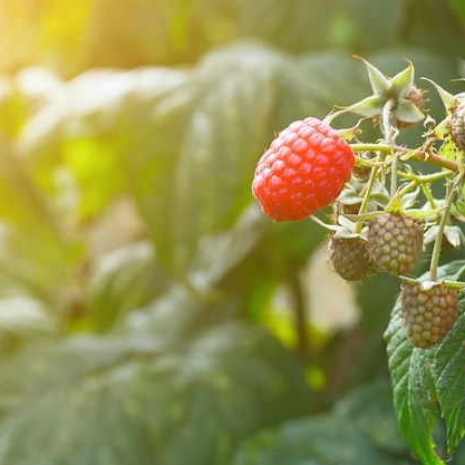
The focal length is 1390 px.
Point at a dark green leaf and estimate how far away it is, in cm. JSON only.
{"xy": [454, 344], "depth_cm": 33.1}
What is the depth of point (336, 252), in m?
0.32
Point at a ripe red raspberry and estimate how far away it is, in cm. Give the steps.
Pixel: (302, 171)
Opposite edges: (263, 211), (338, 133)
Size in pixels = √((338 - 263)² + (211 - 133)²) = 108 px
Actual size ≈ 2.4 cm
Depth = focal length · actual size / size in pixels = 1390 · 2.4 / 108 = 30.9 cm
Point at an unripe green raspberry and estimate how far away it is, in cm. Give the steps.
Pixel: (427, 312)
Opposite edges: (423, 348), (432, 283)
Size in pixels = √((432 - 423)² + (348 - 283)²) = 66 px
Actual size ≈ 1.5 cm
Depth = focal length · actual size / size in pixels = 1390 · 1.5 / 66 = 31.6 cm
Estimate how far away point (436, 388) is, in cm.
32.8
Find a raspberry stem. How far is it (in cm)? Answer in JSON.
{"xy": [441, 161], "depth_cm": 31.4}
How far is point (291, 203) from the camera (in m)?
0.31
